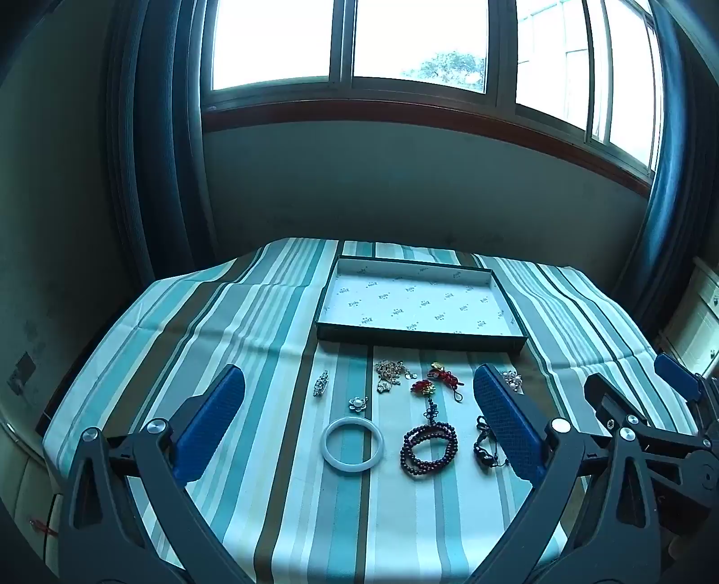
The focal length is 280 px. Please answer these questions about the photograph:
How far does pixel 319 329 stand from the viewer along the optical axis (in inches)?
15.52

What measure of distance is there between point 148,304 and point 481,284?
69.6 centimetres

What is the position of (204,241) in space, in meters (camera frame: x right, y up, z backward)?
(-0.559, 0.180, -0.873)

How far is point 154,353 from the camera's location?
34.5 cm

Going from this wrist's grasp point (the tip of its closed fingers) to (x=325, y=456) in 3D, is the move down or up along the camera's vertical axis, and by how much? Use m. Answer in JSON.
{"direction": "down", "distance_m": 0.140}

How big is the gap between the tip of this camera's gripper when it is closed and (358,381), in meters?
0.233

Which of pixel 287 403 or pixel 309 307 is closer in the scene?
pixel 287 403

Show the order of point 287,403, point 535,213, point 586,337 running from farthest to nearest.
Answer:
point 535,213 > point 586,337 > point 287,403

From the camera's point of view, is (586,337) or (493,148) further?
(493,148)

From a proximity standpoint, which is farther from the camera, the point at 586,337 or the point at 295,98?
the point at 295,98

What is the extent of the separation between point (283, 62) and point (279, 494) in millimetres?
1150

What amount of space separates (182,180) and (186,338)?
613mm

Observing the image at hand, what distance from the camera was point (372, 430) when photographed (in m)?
0.286

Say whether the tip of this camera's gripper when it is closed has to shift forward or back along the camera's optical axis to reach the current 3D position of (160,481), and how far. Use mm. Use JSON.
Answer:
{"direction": "back", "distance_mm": 88}

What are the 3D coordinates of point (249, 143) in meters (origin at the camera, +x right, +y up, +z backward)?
(-0.370, 0.497, -0.784)

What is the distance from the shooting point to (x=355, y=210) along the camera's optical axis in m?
0.914

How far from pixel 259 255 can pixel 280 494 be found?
0.574m

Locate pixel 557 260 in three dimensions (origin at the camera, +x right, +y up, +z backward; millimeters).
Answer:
(851, 130, -964)

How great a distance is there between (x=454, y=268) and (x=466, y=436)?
358mm

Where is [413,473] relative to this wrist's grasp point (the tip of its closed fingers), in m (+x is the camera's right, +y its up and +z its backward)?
(0.057, -0.158, -0.112)

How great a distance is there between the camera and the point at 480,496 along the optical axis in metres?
0.212

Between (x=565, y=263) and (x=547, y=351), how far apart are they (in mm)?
849

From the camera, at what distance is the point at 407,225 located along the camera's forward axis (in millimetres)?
935

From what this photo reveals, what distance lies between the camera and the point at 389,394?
332mm

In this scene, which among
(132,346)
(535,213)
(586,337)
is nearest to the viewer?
(132,346)

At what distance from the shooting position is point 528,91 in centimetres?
73.0

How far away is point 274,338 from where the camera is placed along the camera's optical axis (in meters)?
0.405
